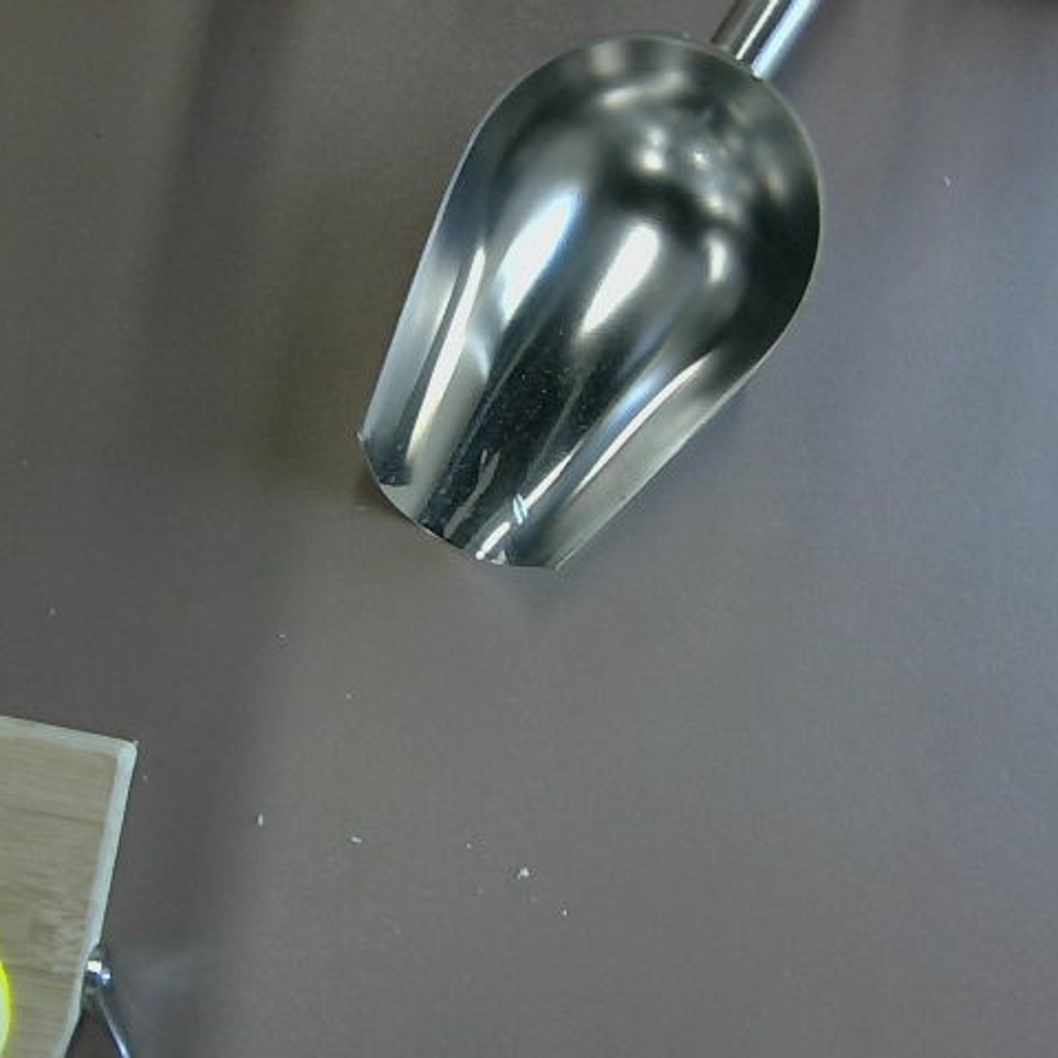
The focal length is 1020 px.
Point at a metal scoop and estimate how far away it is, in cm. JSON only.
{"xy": [616, 265], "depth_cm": 28.7}
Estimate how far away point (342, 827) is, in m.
0.312
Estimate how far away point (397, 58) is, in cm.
30.5
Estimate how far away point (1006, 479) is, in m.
0.322
